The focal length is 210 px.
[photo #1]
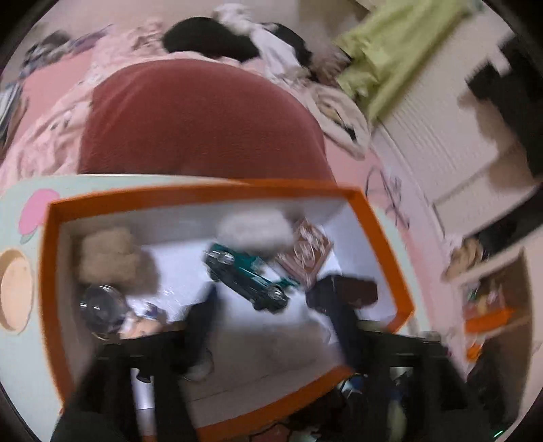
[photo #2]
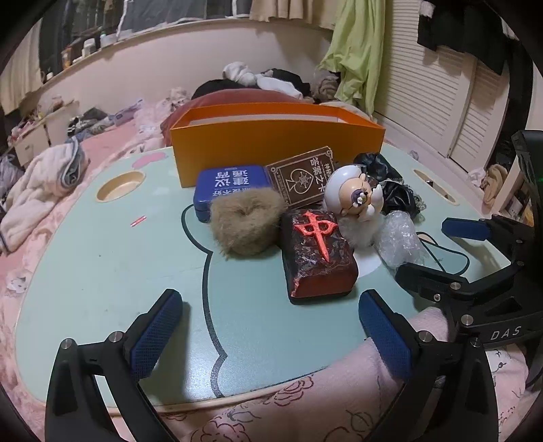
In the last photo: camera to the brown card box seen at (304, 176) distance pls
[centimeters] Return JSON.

{"estimate_cm": 16}

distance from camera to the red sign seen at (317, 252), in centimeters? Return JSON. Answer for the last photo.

{"estimate_cm": 11}

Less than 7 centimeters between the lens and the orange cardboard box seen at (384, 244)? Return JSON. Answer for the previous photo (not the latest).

{"estimate": false}

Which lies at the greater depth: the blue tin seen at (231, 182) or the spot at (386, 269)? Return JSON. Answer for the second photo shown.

{"estimate": "blue tin seen at (231, 182)"}

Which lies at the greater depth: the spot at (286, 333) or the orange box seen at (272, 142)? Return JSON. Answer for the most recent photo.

{"estimate": "orange box seen at (272, 142)"}

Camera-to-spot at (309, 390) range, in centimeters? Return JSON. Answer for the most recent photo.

{"estimate_cm": 7}

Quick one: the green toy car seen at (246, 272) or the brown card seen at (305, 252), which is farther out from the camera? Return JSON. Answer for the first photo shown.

{"estimate": "brown card"}

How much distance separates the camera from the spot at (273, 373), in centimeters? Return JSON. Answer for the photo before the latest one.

{"estimate_cm": 14}

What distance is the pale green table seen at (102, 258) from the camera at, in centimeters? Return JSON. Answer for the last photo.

{"estimate_cm": 13}

